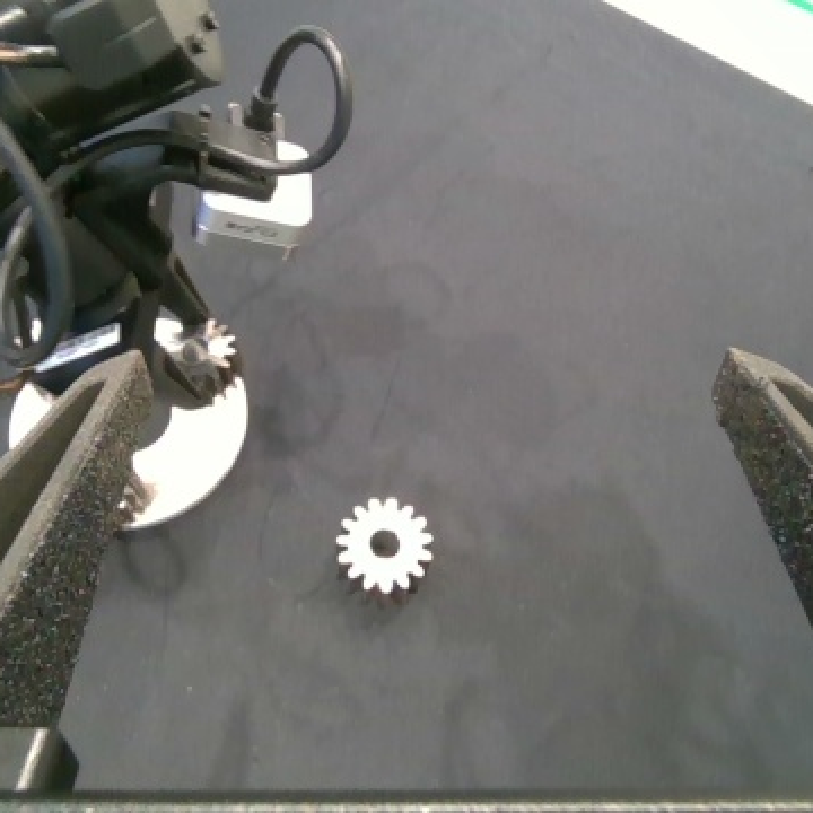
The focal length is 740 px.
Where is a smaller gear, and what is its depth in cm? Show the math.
Position in the image: (382, 543)
Endpoints: (363, 588), (405, 505)
Span in the image = √((405 - 363)² + (588 - 505)²) = 93 px
Physical span ≈ 5.0 cm
Depth = focal length × physical span / span in the image = 740 × 5.0 / 93 = 39.8 cm
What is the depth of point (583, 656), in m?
0.384
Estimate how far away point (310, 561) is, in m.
0.402
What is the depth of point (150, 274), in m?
0.305
